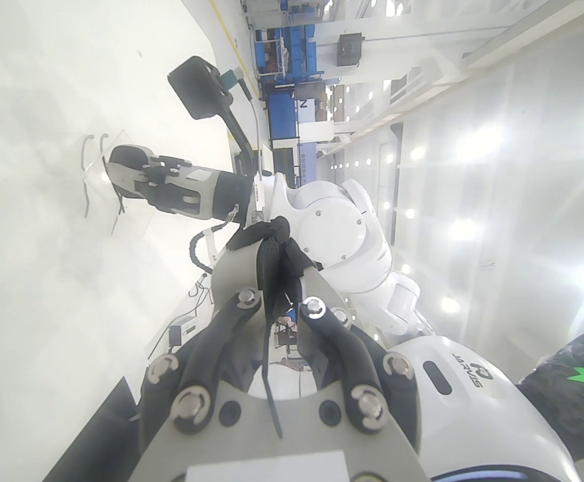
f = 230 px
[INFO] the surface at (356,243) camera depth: 261 mm
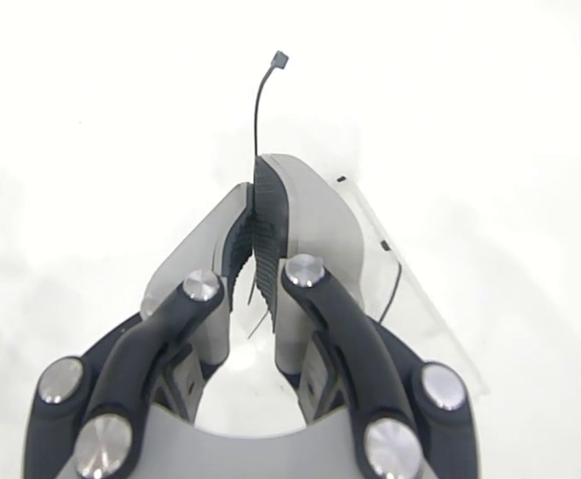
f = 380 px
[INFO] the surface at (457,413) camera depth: 74 mm
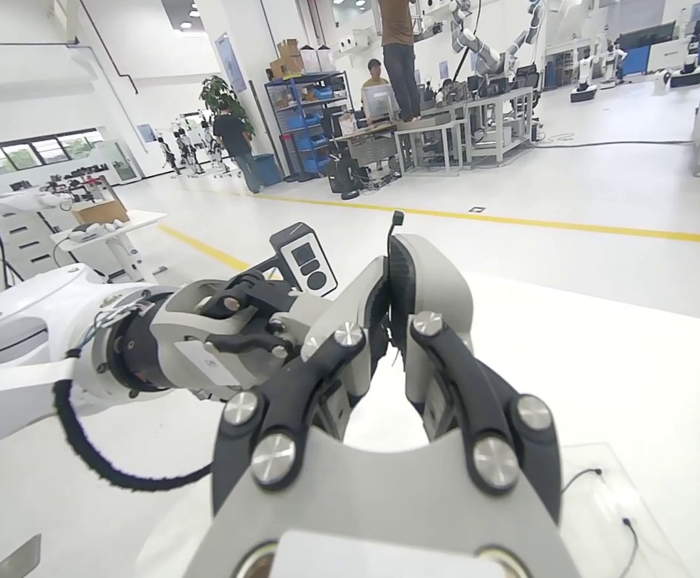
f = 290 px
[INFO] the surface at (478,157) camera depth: 3627 mm
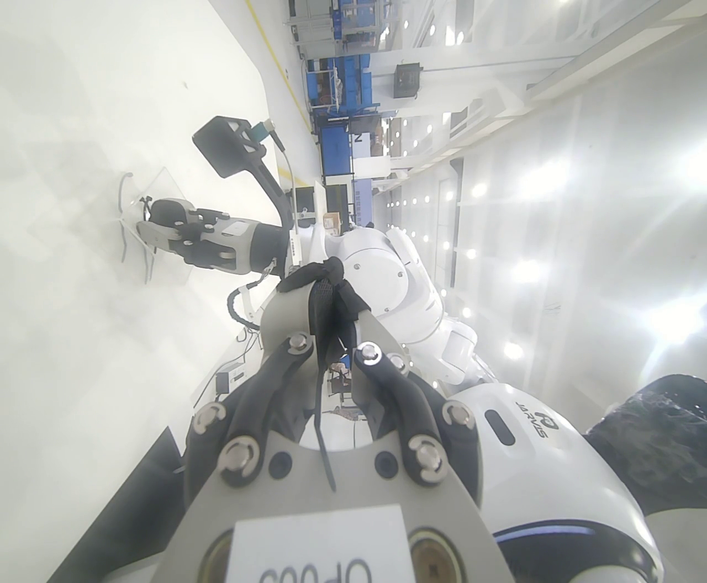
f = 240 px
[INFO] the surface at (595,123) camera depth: 3352 mm
